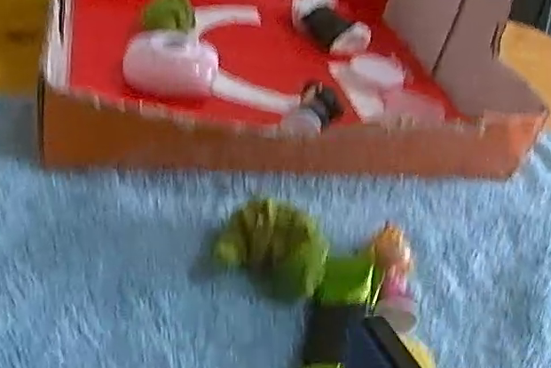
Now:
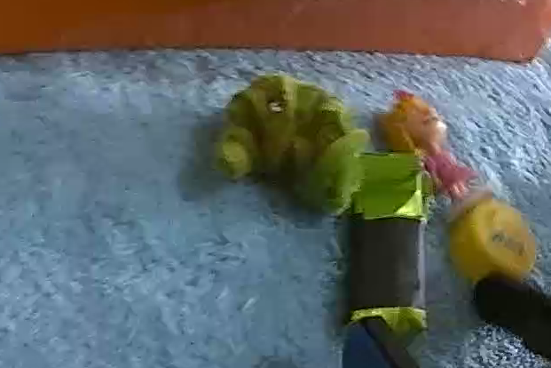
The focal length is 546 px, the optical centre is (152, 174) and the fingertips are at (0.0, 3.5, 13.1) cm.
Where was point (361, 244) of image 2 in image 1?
[316, 323]
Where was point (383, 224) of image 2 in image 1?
[335, 310]
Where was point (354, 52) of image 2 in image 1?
[344, 174]
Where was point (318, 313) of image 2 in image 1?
out of view
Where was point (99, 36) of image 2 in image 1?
[142, 158]
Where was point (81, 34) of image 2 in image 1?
[127, 156]
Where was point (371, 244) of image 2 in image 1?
[325, 321]
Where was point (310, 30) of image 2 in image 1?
[305, 160]
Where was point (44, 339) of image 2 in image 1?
out of view
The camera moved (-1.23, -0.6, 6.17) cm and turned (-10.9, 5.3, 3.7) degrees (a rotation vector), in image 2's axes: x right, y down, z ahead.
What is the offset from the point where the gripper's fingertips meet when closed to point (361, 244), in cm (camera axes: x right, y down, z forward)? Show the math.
In image 1: (316, 323)
Lens distortion: large, but it has little effect on this depth
Without the rotation = (316, 323) rotated by (10.9, -5.3, -3.7) degrees = (264, 205)
Disparity in x = 264 - 361 = -97 px
Pixels from centre = 264 - 152 = 112 px
Depth = (focal length * move right - pixels from centre * move ahead) / disparity = (546 * (-1.23) - 112 * 6.17) / (-97) = (-671.58 - 691.04) / (-97) = -1362.62 / (-97) = 14.0 cm
Right of the camera ~ 5.7 cm
Down from the camera ~ 1.9 cm
From the fingertips = (right, down, depth) - fingertips = (5.7, 1.9, 14.0) - (0.0, 3.5, 13.1) = (5.7, -1.6, 0.9) cm
Between the fingers? no
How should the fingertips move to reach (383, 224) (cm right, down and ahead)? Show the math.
In image 1: (335, 310)
Lens distortion: large, but it has little effect on this depth
Without the rotation = (335, 310) rotated by (10.9, -5.3, -3.7) degrees = (281, 192)
Disparity in x = 281 - 383 = -102 px
Pixels from centre = 281 - 152 = 129 px
Depth = (focal length * move right - pixels from centre * move ahead) / disparity = (546 * (-1.23) - 129 * 6.17) / (-102) = (-671.58 - 795.93) / (-102) = -1467.51 / (-102) = 14.4 cm
Right of the camera ~ 6.5 cm
Down from the camera ~ 1.4 cm
From the fingertips = (right, down, depth) - fingertips = (6.5, 1.4, 14.4) - (0.0, 3.5, 13.1) = (6.5, -2.1, 1.3) cm
Between the fingers? no
